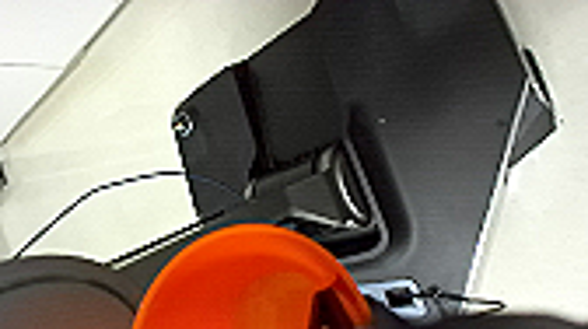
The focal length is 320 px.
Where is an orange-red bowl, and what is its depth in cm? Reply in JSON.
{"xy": [253, 281], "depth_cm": 17.3}
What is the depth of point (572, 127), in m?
0.585
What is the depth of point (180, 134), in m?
0.734
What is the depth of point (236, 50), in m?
0.944
